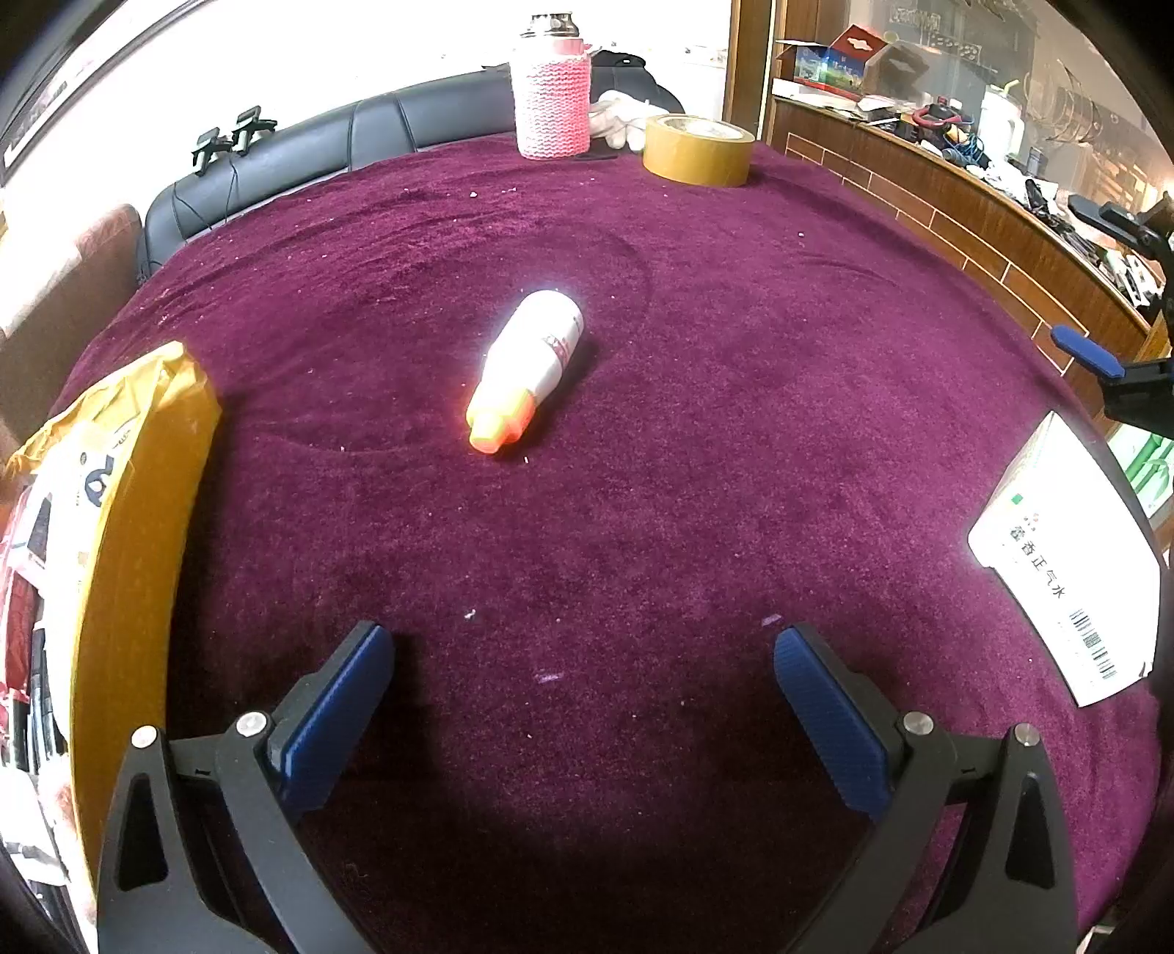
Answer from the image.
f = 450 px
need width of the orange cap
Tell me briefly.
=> 1.9 centimetres wide.
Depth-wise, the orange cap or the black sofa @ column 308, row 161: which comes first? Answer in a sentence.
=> That's the orange cap.
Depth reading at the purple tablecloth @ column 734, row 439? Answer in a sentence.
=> I'd estimate 15.3 centimetres.
